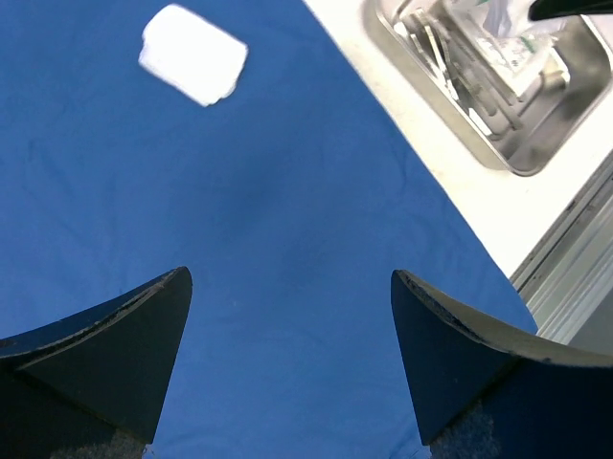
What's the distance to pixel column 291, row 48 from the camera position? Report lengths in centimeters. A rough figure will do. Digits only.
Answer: 34
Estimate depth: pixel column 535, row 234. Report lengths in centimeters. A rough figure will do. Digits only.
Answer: 44
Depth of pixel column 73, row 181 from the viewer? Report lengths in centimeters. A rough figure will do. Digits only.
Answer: 32
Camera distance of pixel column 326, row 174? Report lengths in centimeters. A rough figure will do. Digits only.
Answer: 37
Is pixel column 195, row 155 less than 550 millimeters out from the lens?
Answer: Yes.
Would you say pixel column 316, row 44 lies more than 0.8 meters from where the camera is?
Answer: No.
